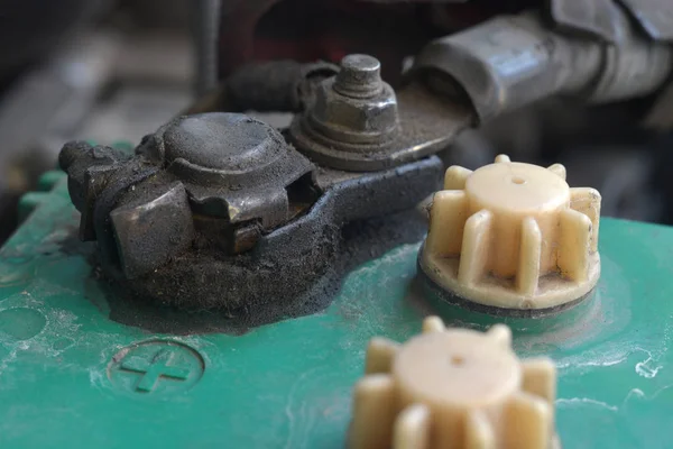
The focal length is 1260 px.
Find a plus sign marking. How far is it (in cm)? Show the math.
Position in the image: (156, 367)
Opposite edges: (108, 369), (203, 365)
Size in pixels = sqrt((203 - 108)^2 + (369 - 365)^2) = 95 px
Physical size ≈ 1.5 cm
Depth = focal length * physical size / size in pixels = 1260 * 1.5 / 95 = 19.9 cm
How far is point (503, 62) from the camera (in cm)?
23.2
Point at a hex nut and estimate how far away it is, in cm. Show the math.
Position in the image: (353, 115)
Opposite edges: (310, 111), (397, 119)
Size in pixels = sqrt((397 - 310)^2 + (119 - 111)^2) = 87 px
Physical size ≈ 1.5 cm
Depth = focal length * physical size / size in pixels = 1260 * 1.5 / 87 = 21.7 cm
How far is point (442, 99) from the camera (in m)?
0.234
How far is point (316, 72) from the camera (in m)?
0.239
